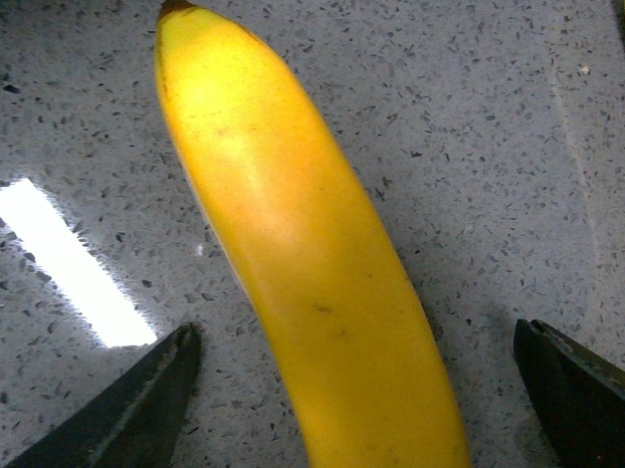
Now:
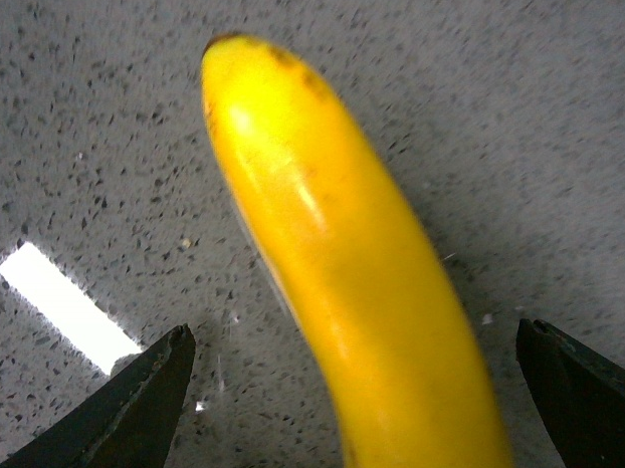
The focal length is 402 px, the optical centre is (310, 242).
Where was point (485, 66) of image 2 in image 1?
out of view
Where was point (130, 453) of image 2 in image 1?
on the gripper
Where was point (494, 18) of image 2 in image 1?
out of view
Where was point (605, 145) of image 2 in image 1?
out of view
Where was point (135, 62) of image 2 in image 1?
out of view
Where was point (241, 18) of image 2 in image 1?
out of view
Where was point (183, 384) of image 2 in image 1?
on the gripper
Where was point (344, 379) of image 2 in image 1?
moved
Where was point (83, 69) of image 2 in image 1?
out of view
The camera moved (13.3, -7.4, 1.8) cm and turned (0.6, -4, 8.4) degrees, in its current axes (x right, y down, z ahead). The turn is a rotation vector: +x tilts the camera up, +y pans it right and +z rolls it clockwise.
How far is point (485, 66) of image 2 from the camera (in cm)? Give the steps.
Same point in image 1: out of view, so can't triangulate
Depth: about 14.6 cm
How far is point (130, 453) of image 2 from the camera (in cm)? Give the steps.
Same point in image 1: it moves with the camera, so can't triangulate
Depth: about 7.2 cm
